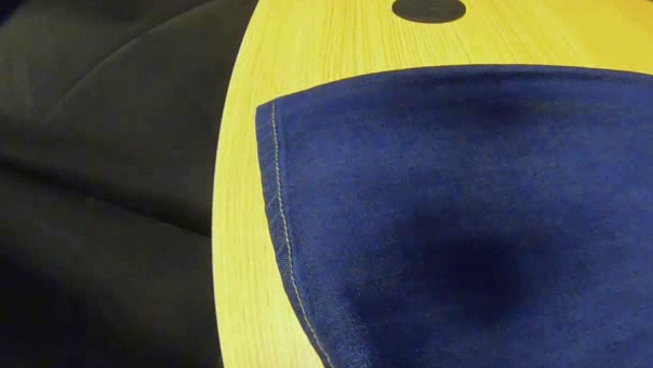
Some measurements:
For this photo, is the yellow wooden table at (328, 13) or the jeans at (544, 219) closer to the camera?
The jeans is the nearer one.

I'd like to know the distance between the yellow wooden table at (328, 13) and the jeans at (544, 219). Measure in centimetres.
That's roughly 22 cm.

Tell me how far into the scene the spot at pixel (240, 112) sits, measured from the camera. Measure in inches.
Somewhere near 8 in.

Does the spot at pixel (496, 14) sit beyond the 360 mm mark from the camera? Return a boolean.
false

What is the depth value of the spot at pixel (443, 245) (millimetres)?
138 mm from the camera.

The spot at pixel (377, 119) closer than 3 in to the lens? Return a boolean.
false

